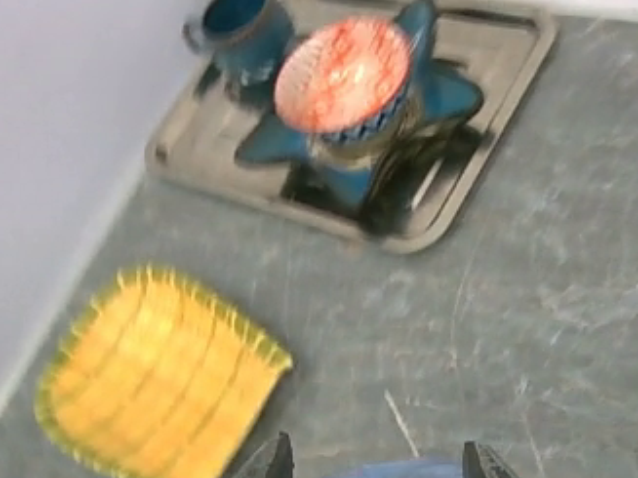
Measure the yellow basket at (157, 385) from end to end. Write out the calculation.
Actual size ≈ 16.1 cm
Endpoints: (103, 470), (214, 293)
Apparent size = √((214 − 103)² + (470 − 293)²) = 209 px
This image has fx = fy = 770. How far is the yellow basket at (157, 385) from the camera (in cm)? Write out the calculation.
Depth = focal length × actual size ÷ apparent size = 770 × 16.1 ÷ 209 = 59.3 cm
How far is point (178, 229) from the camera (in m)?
0.704
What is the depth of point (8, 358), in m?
0.737
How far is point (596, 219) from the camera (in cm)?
56.1
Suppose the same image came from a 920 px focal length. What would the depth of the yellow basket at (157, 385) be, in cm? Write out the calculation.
Depth = focal length × actual size ÷ apparent size = 920 × 16.1 ÷ 209 = 70.9 cm
